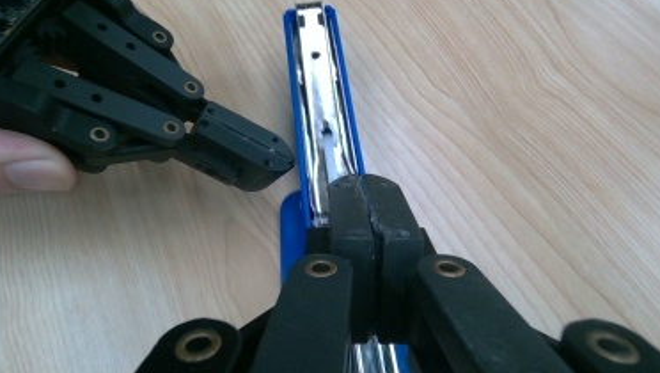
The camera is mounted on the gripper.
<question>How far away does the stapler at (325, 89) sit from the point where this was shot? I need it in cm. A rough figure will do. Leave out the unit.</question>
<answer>16</answer>
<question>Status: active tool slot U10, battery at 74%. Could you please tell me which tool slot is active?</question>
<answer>The active tool slot is U10.</answer>
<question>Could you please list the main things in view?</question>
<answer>A stapler, two black grippers, a fingertip, a wooden surface</answer>
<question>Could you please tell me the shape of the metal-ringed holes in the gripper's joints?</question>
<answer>The metal-ringed holes are round.</answer>
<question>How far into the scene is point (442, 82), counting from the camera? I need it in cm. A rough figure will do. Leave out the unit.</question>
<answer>21</answer>
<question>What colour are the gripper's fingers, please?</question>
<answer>The gripper's fingers are black.</answer>
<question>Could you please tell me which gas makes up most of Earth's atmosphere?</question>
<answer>Nitrogen makes up most of Earth's atmosphere.</answer>
